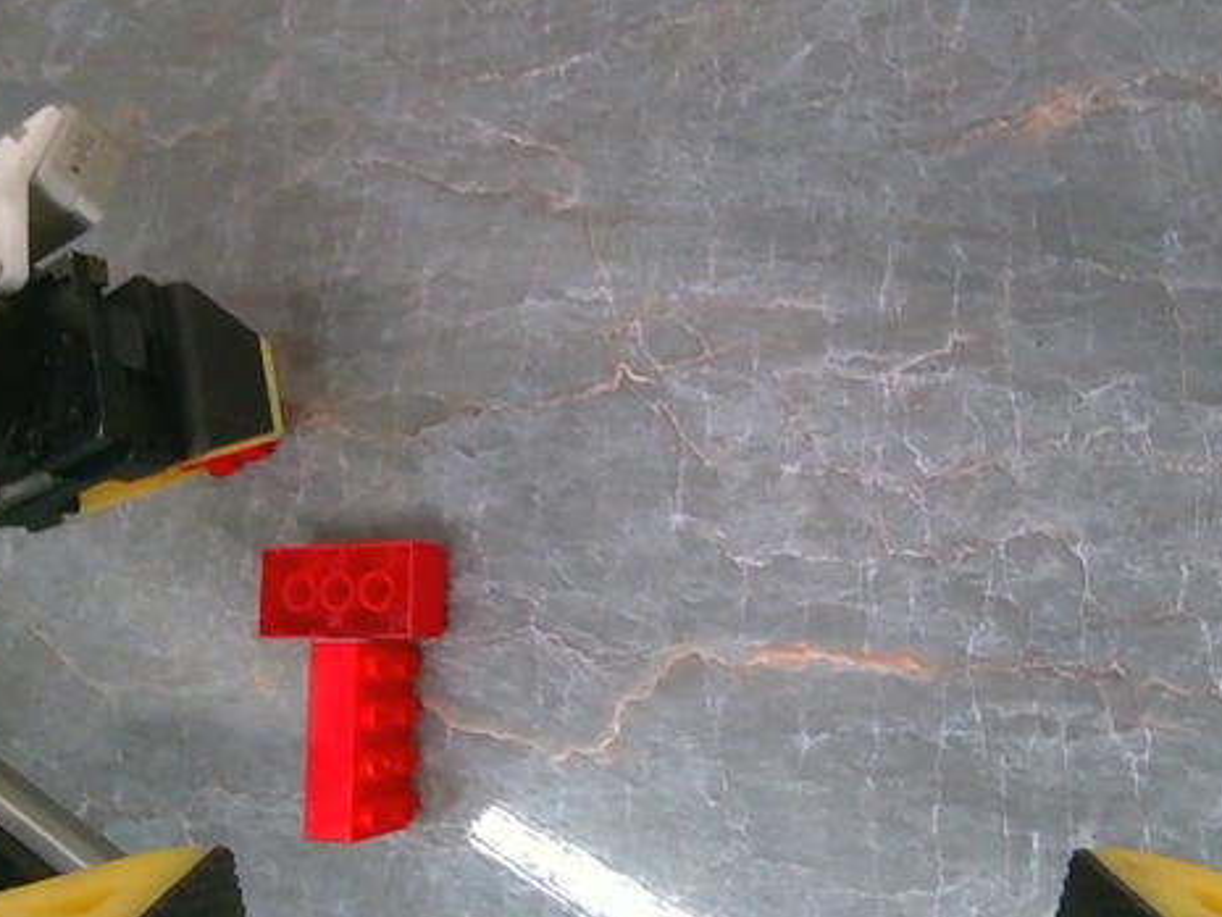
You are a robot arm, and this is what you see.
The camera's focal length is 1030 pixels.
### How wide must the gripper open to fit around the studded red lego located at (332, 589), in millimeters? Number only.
32

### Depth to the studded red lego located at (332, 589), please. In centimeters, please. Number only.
35.0

